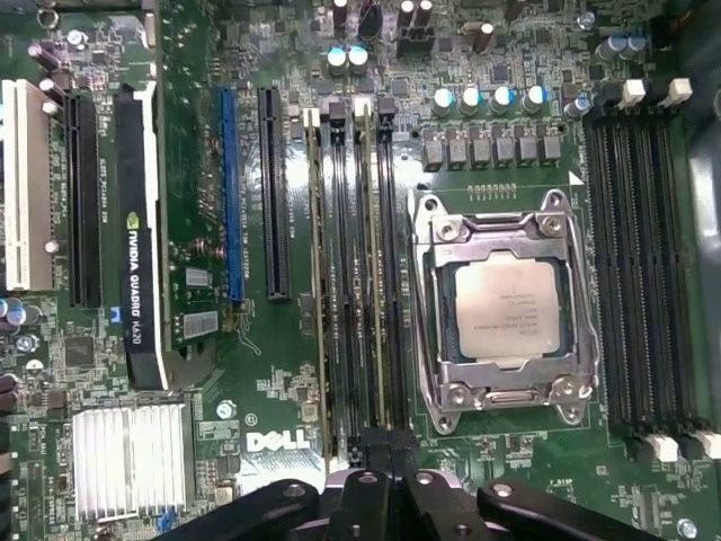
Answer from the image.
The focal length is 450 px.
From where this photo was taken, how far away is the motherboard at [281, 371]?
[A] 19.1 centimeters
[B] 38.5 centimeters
[A] 19.1 centimeters
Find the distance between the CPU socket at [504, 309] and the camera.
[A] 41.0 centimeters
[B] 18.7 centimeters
[B] 18.7 centimeters
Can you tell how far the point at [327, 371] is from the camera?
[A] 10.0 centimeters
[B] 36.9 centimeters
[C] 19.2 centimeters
[C] 19.2 centimeters
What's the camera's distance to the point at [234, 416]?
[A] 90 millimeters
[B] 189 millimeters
[B] 189 millimeters
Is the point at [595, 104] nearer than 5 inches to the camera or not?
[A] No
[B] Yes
[A] No
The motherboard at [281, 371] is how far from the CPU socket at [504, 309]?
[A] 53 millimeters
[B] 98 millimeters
[B] 98 millimeters
